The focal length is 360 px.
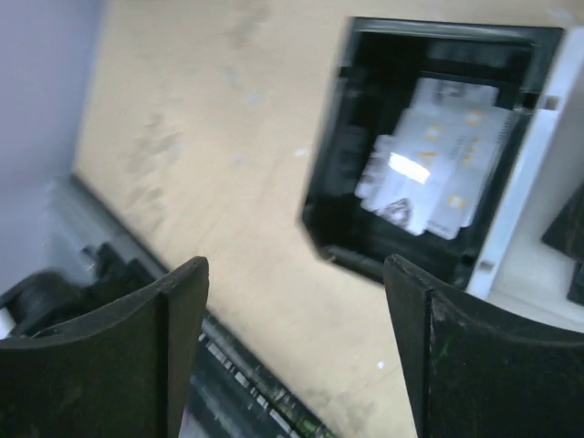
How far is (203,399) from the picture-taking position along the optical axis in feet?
1.501

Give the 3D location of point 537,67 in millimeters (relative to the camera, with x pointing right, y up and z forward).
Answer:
(118, 77, 174)

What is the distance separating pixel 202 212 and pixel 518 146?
34.2cm

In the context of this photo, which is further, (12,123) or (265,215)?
(12,123)

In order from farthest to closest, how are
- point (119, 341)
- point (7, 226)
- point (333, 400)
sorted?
point (7, 226) → point (333, 400) → point (119, 341)

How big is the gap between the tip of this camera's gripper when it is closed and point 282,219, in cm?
21.9

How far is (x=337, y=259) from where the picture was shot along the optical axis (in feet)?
0.944

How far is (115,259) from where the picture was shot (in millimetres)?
539

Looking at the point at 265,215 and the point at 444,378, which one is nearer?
the point at 444,378

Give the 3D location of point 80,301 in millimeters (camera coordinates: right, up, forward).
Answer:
(-261, -94, 427)

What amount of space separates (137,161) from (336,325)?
0.358 meters

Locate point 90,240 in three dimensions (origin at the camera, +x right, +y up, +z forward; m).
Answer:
(-0.340, -0.027, 0.583)

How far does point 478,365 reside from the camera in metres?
0.072

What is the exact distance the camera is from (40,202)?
64.3 cm

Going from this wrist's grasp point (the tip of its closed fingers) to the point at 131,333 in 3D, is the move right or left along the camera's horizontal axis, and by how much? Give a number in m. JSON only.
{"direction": "left", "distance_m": 0.037}

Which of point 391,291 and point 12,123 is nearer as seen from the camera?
point 391,291

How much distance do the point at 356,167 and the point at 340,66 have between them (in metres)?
0.087

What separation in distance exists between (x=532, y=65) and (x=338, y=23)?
18.9cm

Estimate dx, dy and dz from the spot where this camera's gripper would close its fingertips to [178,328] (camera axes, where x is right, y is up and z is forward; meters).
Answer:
(-0.036, -0.017, -0.039)

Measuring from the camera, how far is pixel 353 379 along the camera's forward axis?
0.338m

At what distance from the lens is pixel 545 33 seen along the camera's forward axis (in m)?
0.172

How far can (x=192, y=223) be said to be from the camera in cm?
44.6

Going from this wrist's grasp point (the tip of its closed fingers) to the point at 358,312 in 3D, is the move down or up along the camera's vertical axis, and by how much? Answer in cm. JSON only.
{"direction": "down", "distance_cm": 6.6}

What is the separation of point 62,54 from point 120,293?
372 millimetres

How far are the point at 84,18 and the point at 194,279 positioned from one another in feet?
1.927

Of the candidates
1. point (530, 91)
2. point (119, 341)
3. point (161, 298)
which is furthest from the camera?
point (530, 91)

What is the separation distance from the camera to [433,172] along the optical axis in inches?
10.59
